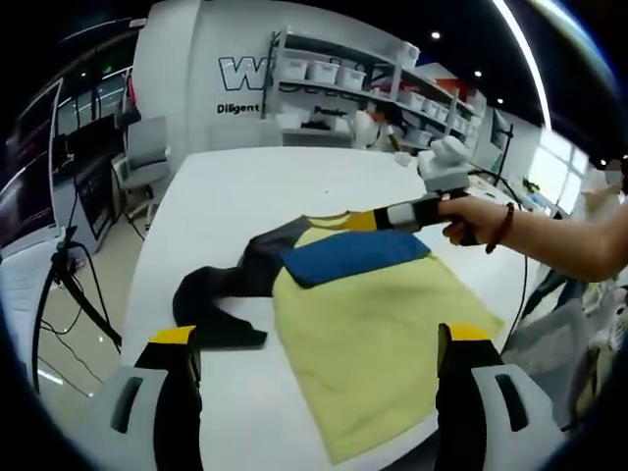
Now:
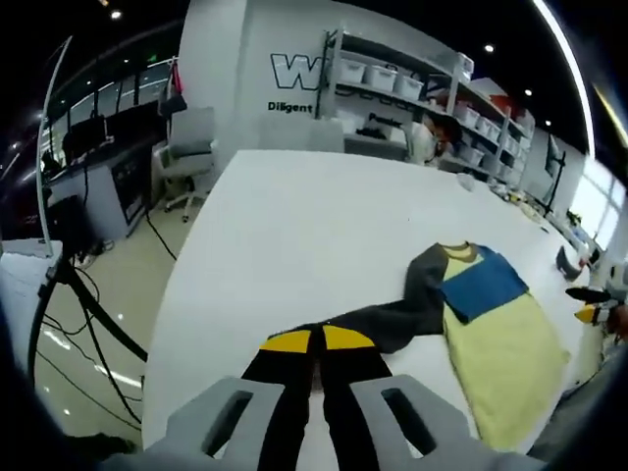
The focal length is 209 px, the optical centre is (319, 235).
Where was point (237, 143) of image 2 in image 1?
[189, 148]
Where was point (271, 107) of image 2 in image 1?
[220, 110]
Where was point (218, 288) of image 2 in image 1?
[176, 252]
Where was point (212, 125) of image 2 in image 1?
[165, 133]
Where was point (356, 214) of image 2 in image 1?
[282, 193]
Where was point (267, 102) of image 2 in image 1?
[216, 105]
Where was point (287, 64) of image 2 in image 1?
[235, 66]
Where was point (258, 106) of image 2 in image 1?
[207, 110]
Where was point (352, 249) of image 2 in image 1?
[275, 217]
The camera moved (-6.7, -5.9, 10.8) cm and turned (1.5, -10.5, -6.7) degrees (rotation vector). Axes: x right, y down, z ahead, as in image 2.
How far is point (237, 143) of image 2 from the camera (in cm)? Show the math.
Match in image 1: (189, 148)
Lens distortion: too large to triangulate
Depth by eye ≈ 215.8 cm
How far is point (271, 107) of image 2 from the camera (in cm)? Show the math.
Match in image 1: (220, 110)
Lens distortion: too large to triangulate
Depth by eye ≈ 204.1 cm
